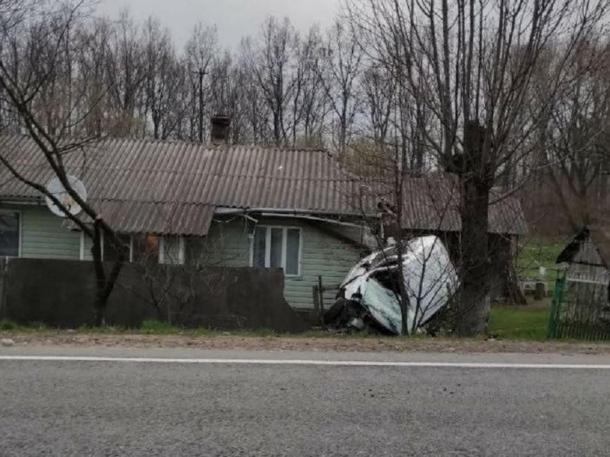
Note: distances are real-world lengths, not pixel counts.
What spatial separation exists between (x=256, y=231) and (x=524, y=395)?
38.4ft

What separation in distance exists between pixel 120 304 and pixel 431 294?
18.2 feet

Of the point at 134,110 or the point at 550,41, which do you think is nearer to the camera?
the point at 550,41

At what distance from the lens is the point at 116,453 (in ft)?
13.2

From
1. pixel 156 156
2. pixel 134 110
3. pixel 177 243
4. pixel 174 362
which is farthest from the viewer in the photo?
pixel 134 110

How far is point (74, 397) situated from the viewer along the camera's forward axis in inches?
204

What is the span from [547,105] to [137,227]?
29.4 feet

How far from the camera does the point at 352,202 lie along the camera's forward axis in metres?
12.6

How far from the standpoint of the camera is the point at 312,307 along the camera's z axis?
54.6 feet

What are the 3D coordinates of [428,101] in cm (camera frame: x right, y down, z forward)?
(208, -215, 1157)

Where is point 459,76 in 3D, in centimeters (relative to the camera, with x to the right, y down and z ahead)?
(257, -255, 1150)

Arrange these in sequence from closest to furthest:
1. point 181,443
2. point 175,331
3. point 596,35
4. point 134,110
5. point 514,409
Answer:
point 181,443, point 514,409, point 175,331, point 596,35, point 134,110

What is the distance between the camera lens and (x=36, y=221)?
16.5 m

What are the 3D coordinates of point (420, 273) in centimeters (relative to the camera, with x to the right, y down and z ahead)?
(198, 78, 1179)

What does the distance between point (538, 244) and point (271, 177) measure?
345 inches

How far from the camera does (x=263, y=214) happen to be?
1653 cm

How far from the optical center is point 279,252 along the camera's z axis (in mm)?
17100

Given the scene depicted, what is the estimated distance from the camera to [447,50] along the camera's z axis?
37.5 ft

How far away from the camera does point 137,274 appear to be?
12117 mm

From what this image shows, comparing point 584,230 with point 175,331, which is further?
point 584,230

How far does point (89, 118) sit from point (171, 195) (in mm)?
2750

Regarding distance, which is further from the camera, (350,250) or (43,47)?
(350,250)

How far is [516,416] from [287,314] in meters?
7.50
